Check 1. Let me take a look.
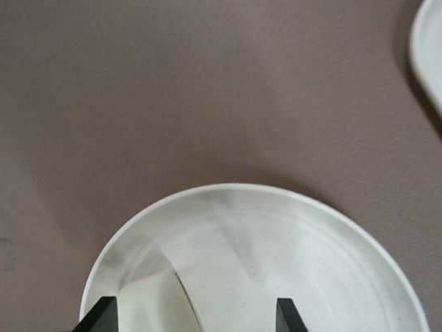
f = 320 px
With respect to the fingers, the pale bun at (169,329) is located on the left.
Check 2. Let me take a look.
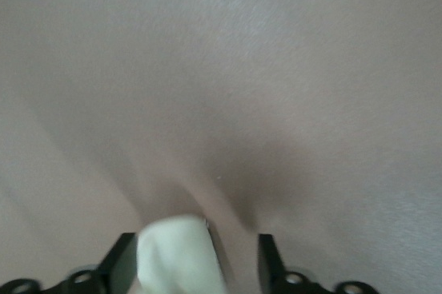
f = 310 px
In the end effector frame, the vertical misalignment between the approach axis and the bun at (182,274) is 0.4 cm down.
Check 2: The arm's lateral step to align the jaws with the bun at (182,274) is 0.7 cm to the left.
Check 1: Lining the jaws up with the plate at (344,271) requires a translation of 8.3 cm to the right and 2.1 cm up.
